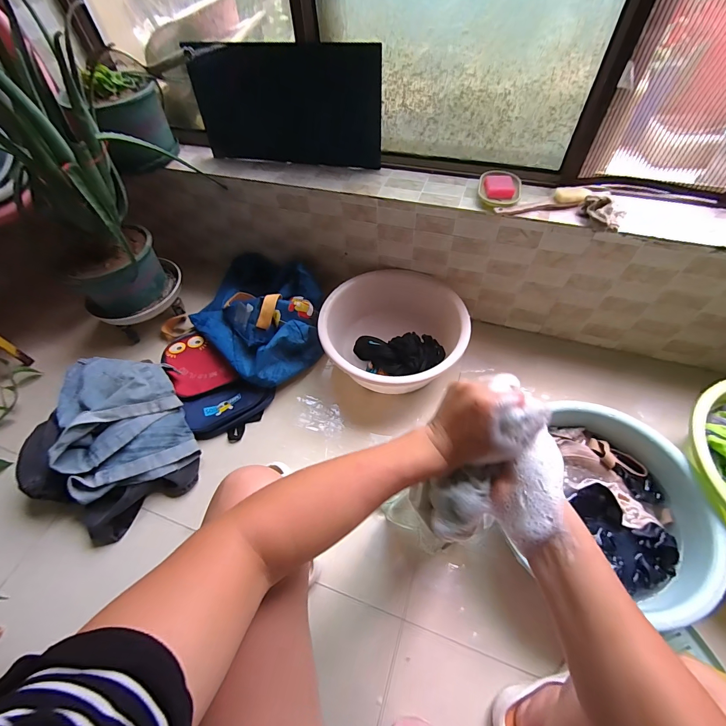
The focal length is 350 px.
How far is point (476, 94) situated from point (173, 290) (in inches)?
38.56

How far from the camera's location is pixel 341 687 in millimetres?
611

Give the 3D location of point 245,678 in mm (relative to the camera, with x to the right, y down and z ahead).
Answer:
(-115, 309, 343)

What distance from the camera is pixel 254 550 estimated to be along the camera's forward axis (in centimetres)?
27.6

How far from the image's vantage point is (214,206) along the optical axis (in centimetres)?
106.2

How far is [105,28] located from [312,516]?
143.1cm

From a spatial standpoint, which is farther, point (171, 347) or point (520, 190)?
point (171, 347)

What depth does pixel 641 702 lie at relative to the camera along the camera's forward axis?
0.233 metres

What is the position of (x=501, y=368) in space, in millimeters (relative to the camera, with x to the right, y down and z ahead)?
(397, 14, 1007)

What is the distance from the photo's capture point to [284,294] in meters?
1.068

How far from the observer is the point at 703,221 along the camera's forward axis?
72.4 centimetres

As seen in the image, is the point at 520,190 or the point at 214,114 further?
the point at 214,114

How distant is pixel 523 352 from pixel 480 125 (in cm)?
62.0

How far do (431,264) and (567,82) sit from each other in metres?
0.454

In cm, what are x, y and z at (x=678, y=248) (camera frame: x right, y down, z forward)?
(64.3, -23.3, 71.3)

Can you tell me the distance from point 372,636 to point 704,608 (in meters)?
0.538

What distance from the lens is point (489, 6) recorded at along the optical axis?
68.8 cm

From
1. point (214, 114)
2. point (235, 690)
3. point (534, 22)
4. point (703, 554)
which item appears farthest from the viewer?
point (214, 114)

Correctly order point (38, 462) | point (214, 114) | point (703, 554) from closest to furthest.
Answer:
point (703, 554), point (38, 462), point (214, 114)

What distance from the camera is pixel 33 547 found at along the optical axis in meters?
0.768

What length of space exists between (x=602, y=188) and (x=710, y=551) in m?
0.724

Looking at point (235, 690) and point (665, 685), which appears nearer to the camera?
point (665, 685)

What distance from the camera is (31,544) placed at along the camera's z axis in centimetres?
77.4
